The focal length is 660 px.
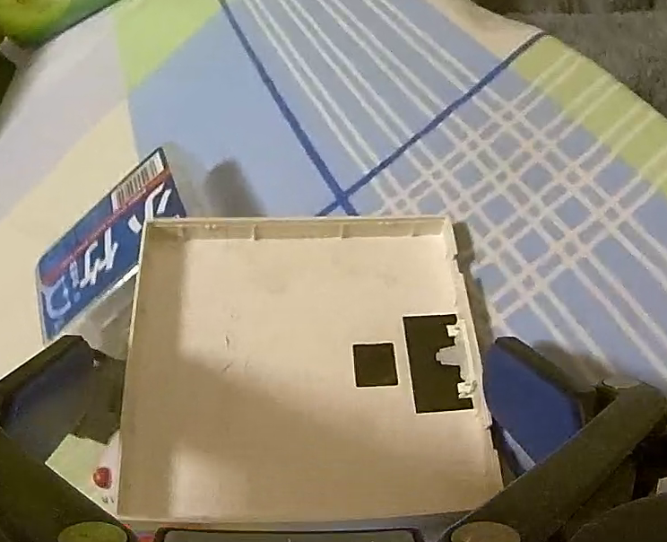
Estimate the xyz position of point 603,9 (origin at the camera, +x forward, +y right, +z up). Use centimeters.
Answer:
(50.4, 23.3, 21.3)

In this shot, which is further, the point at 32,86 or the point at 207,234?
the point at 32,86

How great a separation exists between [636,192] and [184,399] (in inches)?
5.11

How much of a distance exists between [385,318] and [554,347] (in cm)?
4.8

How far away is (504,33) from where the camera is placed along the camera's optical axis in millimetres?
227

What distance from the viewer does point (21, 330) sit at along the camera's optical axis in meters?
0.311

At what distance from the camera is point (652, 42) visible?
413 mm

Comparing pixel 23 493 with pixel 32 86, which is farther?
pixel 32 86

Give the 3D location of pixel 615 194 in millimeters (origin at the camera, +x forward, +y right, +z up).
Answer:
(177, 80, 20)

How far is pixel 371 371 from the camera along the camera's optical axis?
0.488 ft

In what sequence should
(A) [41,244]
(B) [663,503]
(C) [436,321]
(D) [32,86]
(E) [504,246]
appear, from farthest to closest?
(D) [32,86], (A) [41,244], (E) [504,246], (C) [436,321], (B) [663,503]

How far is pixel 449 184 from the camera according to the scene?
0.694 ft

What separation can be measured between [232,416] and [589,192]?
11.6 cm

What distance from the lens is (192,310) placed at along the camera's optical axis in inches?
6.09

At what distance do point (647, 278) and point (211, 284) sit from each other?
0.363 feet

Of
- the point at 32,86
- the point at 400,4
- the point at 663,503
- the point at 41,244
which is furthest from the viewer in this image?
the point at 32,86

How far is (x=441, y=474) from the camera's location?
137 mm

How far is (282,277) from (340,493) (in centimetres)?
5.4

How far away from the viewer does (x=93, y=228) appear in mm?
256

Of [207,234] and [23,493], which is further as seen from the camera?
[207,234]

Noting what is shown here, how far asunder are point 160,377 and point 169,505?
29 mm

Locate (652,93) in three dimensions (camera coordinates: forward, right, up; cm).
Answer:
(41.4, 22.2, 11.5)

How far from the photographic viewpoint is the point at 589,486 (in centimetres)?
7.2
